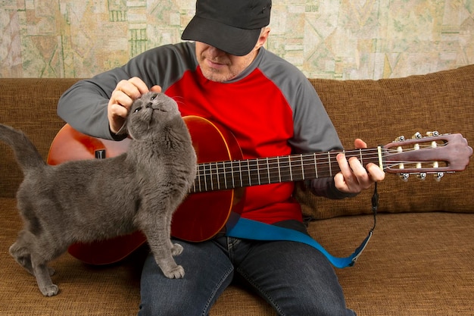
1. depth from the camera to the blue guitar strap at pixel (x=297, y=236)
About 1.81 metres from the camera.
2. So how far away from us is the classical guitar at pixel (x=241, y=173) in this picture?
1.77 metres.
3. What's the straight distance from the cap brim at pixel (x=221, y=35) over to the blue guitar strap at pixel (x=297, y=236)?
0.51 metres or so.
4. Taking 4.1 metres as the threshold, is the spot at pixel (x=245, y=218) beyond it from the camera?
no
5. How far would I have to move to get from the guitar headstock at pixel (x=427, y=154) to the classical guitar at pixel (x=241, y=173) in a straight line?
It comes to 0.43 metres.
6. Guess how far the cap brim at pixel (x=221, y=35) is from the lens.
Roughly 1.72 metres.
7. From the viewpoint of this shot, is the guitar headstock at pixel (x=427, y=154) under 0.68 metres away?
no
